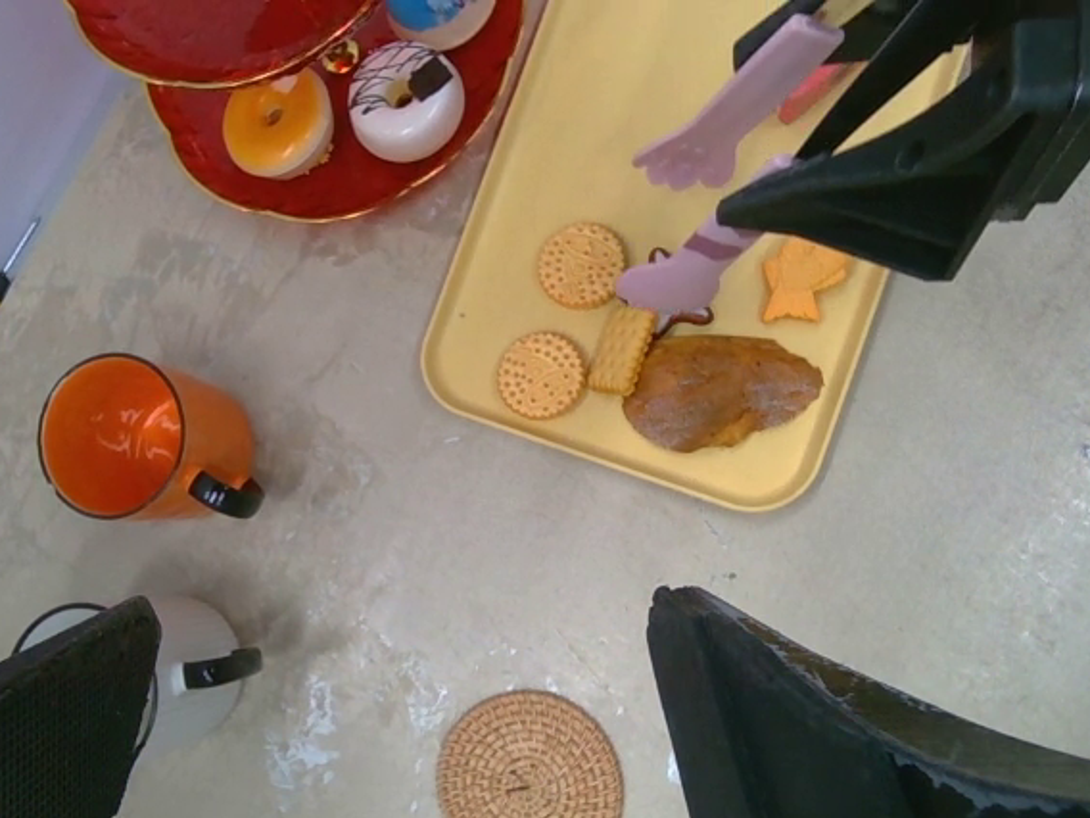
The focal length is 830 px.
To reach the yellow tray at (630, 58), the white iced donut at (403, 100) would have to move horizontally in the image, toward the right.
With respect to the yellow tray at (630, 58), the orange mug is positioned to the left in the frame.
